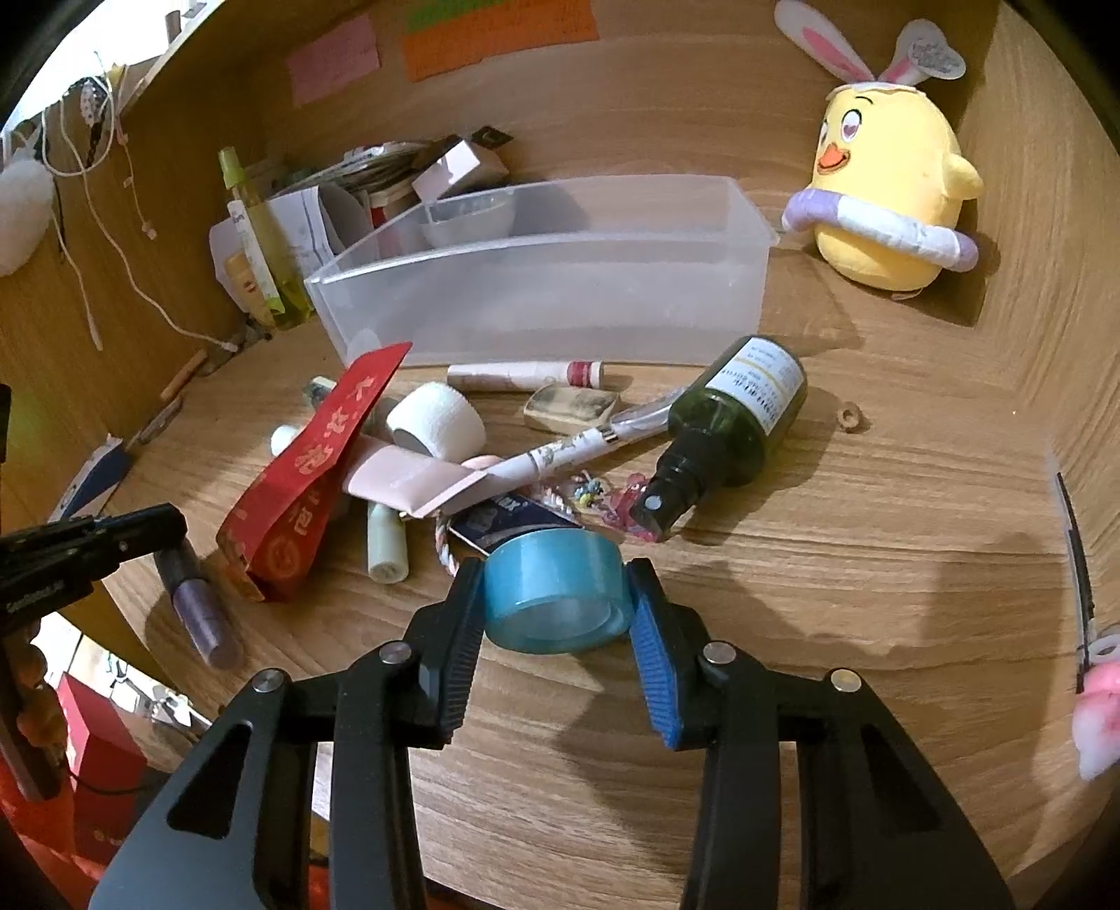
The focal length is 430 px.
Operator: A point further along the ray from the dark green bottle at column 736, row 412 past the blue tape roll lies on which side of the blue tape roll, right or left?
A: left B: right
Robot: A: left
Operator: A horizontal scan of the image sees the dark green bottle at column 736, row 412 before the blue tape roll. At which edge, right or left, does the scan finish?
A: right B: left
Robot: B: left
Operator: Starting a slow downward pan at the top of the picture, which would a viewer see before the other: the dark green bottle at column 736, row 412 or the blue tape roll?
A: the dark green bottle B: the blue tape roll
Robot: A: the dark green bottle
